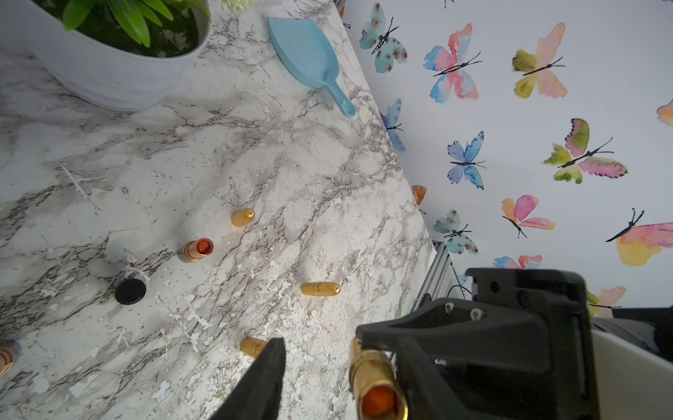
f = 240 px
**Question:** How big is the gap between the gripper tips and the opened lipstick seen at (198, 249), in inches?
**Answer:** Straight-line range from the fingertips to the opened lipstick seen at (198, 249): 7.2 in.

**Question:** Suppose you drive the end effector forward by 1 in. Would you still come up short of the black tube seen at (130, 291)? Return a boolean.
**Answer:** True

**Question:** Please report the left/right offset of the black tube seen at (130, 291) from the gripper. (Unit: inches)
**Answer:** In the left-right direction, the black tube seen at (130, 291) is displaced from the claw by 6.8 in to the left.

